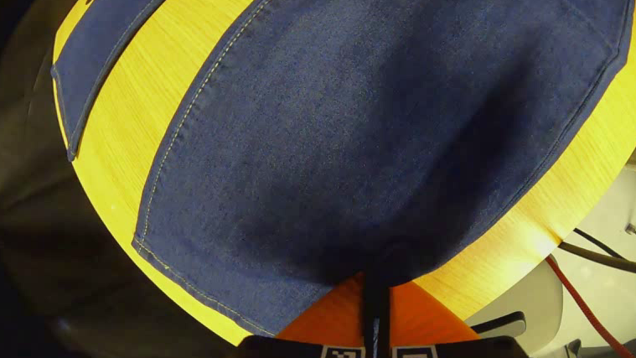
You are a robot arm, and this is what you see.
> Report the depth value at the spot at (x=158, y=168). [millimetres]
~158 mm
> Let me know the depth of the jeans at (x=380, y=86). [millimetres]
~108 mm
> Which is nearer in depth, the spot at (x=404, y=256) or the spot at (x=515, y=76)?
The spot at (x=515, y=76)
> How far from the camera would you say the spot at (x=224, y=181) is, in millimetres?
~141 mm
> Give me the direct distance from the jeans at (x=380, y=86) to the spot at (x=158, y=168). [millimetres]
~149 mm
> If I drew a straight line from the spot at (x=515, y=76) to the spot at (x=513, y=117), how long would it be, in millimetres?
~23 mm
